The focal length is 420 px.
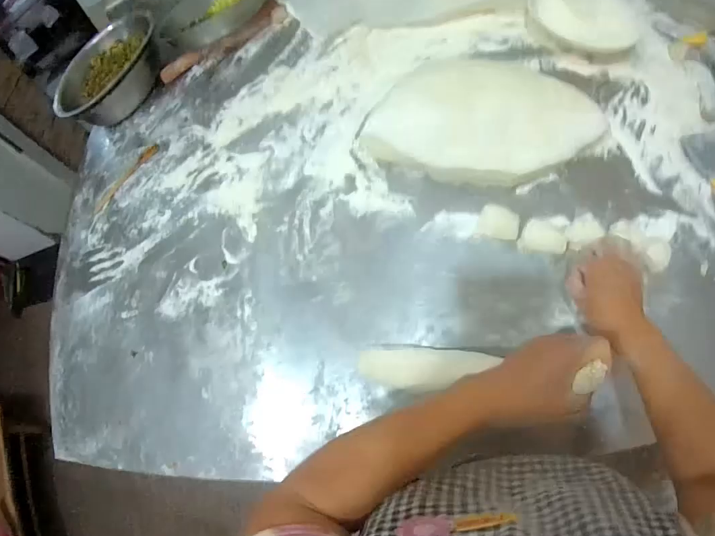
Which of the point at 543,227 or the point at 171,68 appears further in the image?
the point at 171,68

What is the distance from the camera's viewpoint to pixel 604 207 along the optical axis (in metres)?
0.504

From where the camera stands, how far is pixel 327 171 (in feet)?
1.999

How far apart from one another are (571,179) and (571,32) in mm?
279

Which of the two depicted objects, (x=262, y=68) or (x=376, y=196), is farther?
(x=262, y=68)

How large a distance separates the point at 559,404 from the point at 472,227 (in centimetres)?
28.8

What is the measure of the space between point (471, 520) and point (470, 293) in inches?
12.93

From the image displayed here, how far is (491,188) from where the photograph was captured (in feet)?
1.805

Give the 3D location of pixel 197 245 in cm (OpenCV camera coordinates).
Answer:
(-25.8, -4.1, 62.6)

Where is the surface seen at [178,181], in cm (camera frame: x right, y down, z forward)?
(-32.4, -15.5, 67.8)

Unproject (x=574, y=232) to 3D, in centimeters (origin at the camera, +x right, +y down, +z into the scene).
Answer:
(28.0, -5.3, 49.0)

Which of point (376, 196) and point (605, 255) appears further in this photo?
point (376, 196)

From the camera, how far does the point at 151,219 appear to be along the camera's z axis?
667 mm

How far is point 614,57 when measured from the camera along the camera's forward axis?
0.571 m

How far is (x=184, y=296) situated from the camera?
0.602 metres

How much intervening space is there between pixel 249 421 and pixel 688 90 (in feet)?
2.977

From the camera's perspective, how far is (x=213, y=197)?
645 millimetres

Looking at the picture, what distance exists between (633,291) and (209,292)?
565 mm

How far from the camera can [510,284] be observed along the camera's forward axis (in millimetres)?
512

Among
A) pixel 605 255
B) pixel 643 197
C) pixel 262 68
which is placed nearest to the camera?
pixel 605 255

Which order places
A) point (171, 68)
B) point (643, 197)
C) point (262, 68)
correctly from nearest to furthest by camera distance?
point (643, 197), point (262, 68), point (171, 68)

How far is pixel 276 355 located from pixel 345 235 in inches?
7.34

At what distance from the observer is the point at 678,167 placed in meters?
0.492
